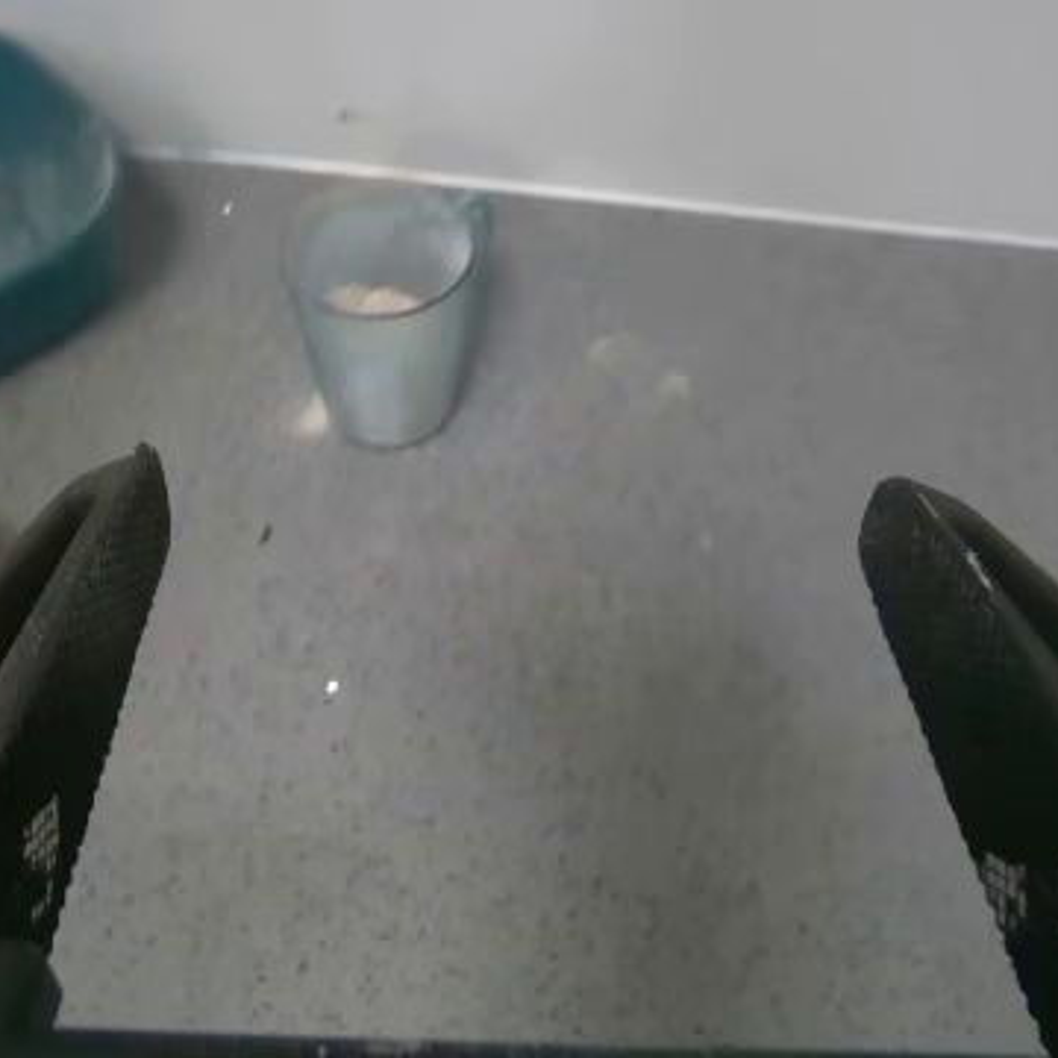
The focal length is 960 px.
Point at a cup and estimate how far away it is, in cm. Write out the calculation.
Location: (386, 245)
Endpoints: (371, 444), (391, 186)
Apparent size = sqrt((391 - 371)**2 + (444 - 186)**2) = 259 px
Physical size ~ 12.0 cm
Distance from the camera = focal length * physical size / apparent size = 960 * 12.0 / 259 = 44.5 cm
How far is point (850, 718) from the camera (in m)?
0.413
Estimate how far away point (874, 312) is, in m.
0.522
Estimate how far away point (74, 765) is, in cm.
9.2
